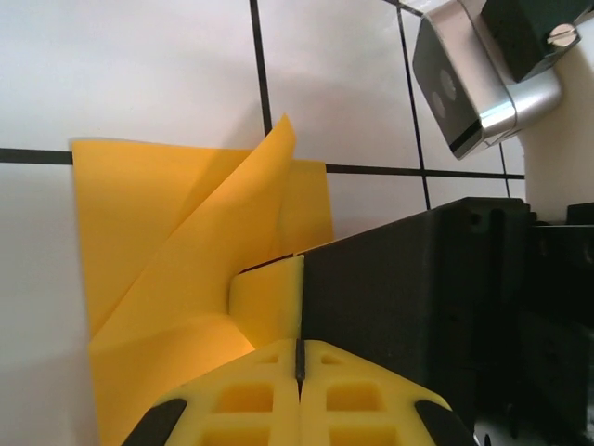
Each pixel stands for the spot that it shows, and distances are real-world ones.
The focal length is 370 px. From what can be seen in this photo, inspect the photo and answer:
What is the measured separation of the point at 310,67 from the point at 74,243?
120 millimetres

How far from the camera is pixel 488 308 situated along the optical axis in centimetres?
8.8

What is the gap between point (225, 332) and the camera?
4.91 inches

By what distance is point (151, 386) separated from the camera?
0.358 ft

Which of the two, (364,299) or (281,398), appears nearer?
(281,398)

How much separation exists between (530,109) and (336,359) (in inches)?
3.13

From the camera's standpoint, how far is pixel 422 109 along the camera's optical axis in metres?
0.21

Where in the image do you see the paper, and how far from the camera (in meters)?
[175,242], 0.119 meters

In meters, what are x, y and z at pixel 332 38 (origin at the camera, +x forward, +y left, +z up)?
(0.175, -0.018, 0.089)

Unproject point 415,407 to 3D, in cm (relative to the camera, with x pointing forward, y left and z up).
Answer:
(6.0, -2.0, -3.0)

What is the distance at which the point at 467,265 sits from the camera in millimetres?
89

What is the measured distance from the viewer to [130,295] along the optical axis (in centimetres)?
10.9

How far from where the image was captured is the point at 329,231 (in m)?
0.16

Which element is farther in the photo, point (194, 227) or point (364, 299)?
point (194, 227)

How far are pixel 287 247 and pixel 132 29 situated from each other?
0.303 feet

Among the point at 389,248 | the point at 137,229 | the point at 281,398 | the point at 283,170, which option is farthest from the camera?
the point at 283,170

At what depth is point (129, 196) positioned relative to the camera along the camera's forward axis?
0.11 m
